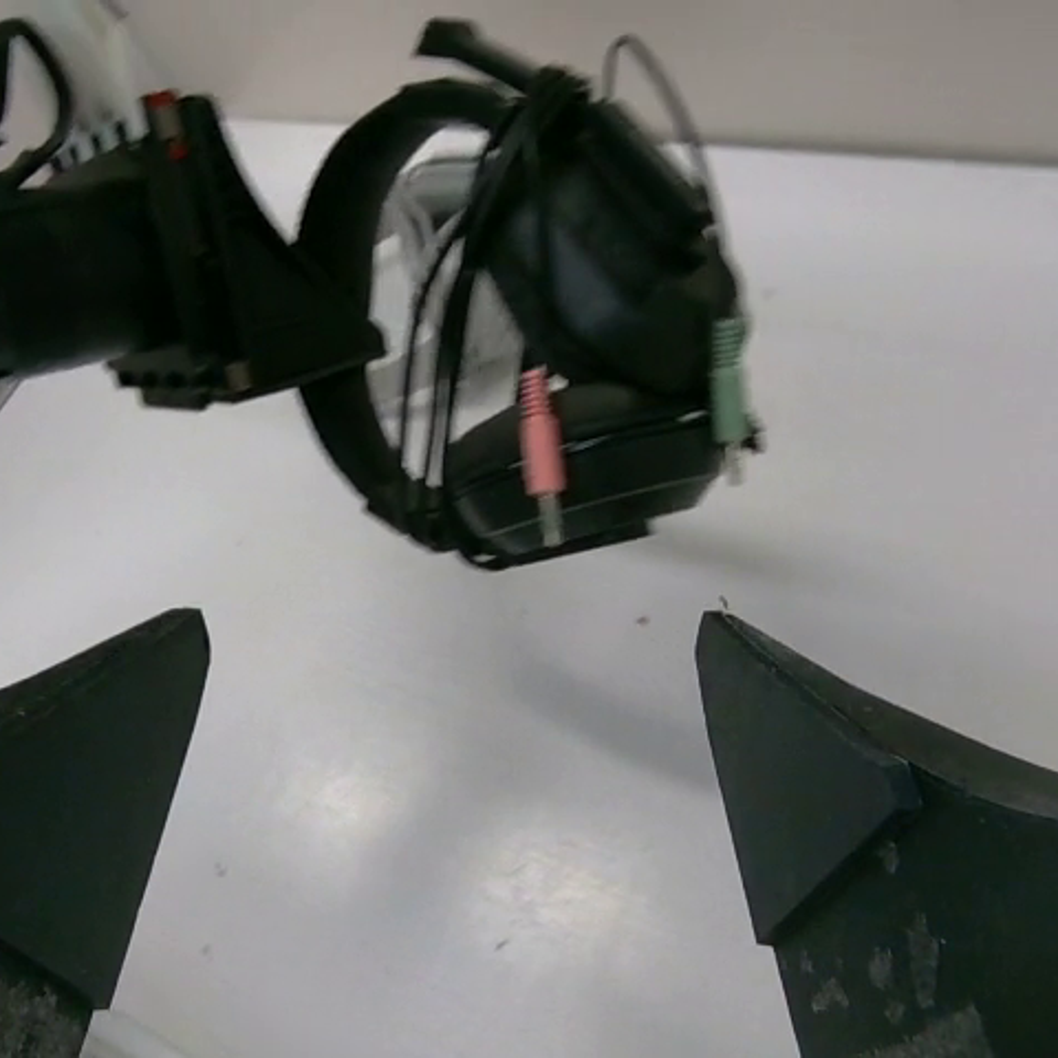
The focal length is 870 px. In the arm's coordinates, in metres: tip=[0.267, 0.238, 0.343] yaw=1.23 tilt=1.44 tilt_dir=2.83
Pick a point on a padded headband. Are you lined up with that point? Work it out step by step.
Padded headband: at (364, 164)
Where the gripper would land, going straight down: (646, 915)
Error right in the picture ≈ -0.050 m
Error up in the picture ≈ 0.208 m
Picture right, in the arm's axes = (cos(yaw), sin(yaw)) = (cos(1.23), sin(1.23)) = (0.334, 0.942)
Picture up, in the arm's axes = (-sin(yaw), cos(yaw)) = (-0.942, 0.334)
Move = error right * picture right + error up * picture up = -0.050 * (0.334, 0.942) + 0.208 * (-0.942, 0.334) = (-0.213, 0.022) m
Goal = tip + move = (0.267, 0.238) + (-0.213, 0.022) = (0.054, 0.260) m
Distance to move = sqrt((-0.213)^2 + 0.022^2) = 0.214 m
Lined up (within 0.02 m)? 0.214 >= 0.02, so no
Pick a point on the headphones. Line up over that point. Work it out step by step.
Headphones: at (596, 241)
Where the gripper would land, going straight down: (646, 915)
Error right in the picture ≈ 0.030 m, after correcting for the viewing angle (in raw pixels, the point is left of the landing spot)
Error up in the picture ≈ 0.128 m
Picture right, in the arm's axes = (cos(yaw), sin(yaw)) = (cos(1.23), sin(1.23)) = (0.334, 0.942)
Picture up, in the arm's axes = (-sin(yaw), cos(yaw)) = (-0.942, 0.334)
Move = error right * picture right + error up * picture up = 0.030 * (0.334, 0.942) + 0.128 * (-0.942, 0.334) = (-0.111, 0.071) m
Goal = tip + move = (0.267, 0.238) + (-0.111, 0.071) = (0.156, 0.309) m
Distance to move = sqrt((-0.111)^2 + 0.071^2) = 0.132 m
Already lined up (within 0.02 m)? 0.132 >= 0.02, so no
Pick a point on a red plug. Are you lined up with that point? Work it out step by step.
Red plug: at (541, 439)
Where the gripper would land, going straight down: (646, 915)
Error right in the picture ≈ 0.008 m, after correcting for the viewing angle (in raw pixels, the point is left of the landing spot)
Error up in the picture ≈ 0.080 m
Picture right, in the arm's axes = (cos(yaw), sin(yaw)) = (cos(1.23), sin(1.23)) = (0.334, 0.942)
Picture up, in the arm's axes = (-sin(yaw), cos(yaw)) = (-0.942, 0.334)
Move = error right * picture right + error up * picture up = 0.008 * (0.334, 0.942) + 0.080 * (-0.942, 0.334) = (-0.073, 0.034) m
Goal = tip + move = (0.267, 0.238) + (-0.073, 0.034) = (0.194, 0.272) m
Distance to move = sqrt((-0.073)^2 + 0.034^2) = 0.081 m
Lined up (within 0.02 m)? 0.081 >= 0.02, so no
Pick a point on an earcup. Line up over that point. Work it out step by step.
Earcup: at (640, 452)
Where the gripper would land, going straight down: (646, 915)
Error right in the picture ≈ 0.033 m
Error up in the picture ≈ 0.080 m
Picture right, in the arm's axes = (cos(yaw), sin(yaw)) = (cos(1.23), sin(1.23)) = (0.334, 0.942)
Picture up, in the arm's axes = (-sin(yaw), cos(yaw)) = (-0.942, 0.334)
Move = error right * picture right + error up * picture up = 0.033 * (0.334, 0.942) + 0.080 * (-0.942, 0.334) = (-0.064, 0.058) m
Goal = tip + move = (0.267, 0.238) + (-0.064, 0.058) = (0.203, 0.296) m
Distance to move = sqrt((-0.064)^2 + 0.058^2) = 0.086 m
Already lined up (within 0.02 m)? 0.086 >= 0.02, so no
